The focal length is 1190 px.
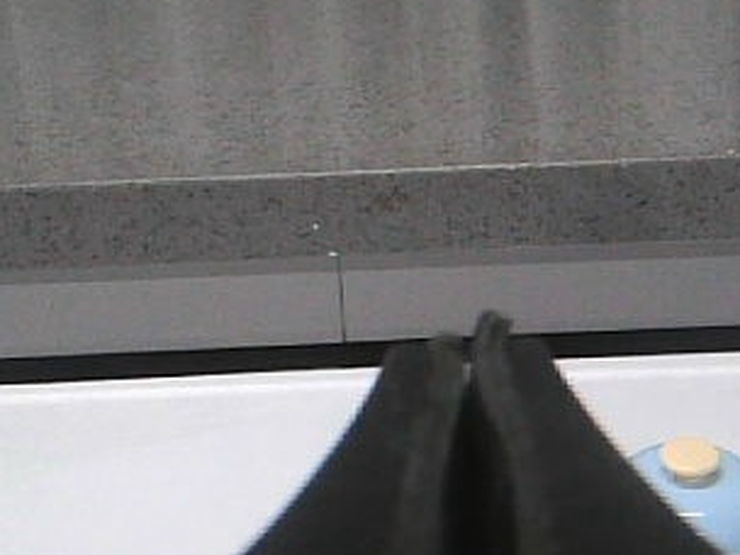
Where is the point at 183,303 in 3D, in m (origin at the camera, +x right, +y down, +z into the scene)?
(-0.085, 0.011, 0.560)

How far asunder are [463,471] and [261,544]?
1.18 inches

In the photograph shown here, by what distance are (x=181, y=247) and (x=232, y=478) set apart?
10.7cm

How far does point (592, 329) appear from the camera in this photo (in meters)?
0.56

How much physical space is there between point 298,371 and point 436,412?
1.509ft

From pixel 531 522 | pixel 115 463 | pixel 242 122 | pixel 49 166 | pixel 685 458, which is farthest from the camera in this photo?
pixel 242 122

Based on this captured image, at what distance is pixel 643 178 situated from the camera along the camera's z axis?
503 mm

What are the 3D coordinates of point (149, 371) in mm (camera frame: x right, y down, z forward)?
(-102, 43, 576)

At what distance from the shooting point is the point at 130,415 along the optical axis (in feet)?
1.76

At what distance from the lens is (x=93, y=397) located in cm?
55.6

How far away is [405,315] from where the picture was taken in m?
0.56

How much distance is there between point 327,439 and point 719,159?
202 millimetres

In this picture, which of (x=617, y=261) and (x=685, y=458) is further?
(x=617, y=261)

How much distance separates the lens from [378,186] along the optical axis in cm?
51.4

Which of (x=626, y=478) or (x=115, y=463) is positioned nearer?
(x=626, y=478)

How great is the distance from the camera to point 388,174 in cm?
51.2

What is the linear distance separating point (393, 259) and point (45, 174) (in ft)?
0.52

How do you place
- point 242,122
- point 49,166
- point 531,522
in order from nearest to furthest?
point 531,522
point 49,166
point 242,122

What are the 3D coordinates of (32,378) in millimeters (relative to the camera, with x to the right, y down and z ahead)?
(-156, 45, 580)

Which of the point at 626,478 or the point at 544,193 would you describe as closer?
the point at 626,478

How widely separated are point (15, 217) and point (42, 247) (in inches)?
0.68

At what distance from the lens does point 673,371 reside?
1.742 ft

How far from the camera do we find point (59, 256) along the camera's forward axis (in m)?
0.54
